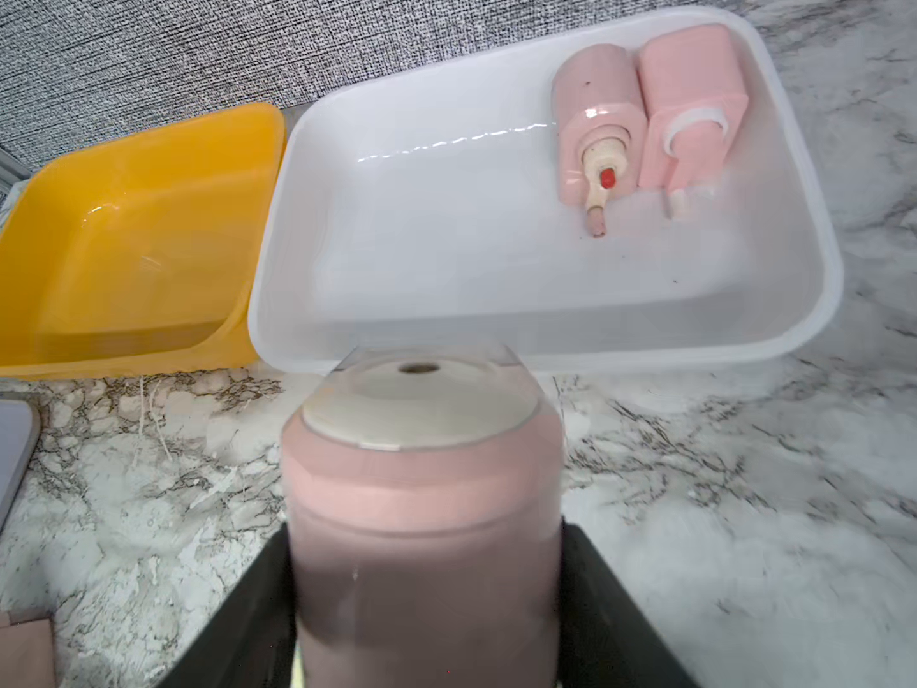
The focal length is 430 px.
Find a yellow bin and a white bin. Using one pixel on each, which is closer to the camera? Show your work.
Yellow bin: pixel (115, 280), depth ≈ 49.2 cm
White bin: pixel (425, 243), depth ≈ 37.8 cm
Compare the depths: 37.8 < 49.2
Closer to the camera: white bin
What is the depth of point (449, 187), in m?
0.394
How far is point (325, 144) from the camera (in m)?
0.400
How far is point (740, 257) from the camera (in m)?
0.296
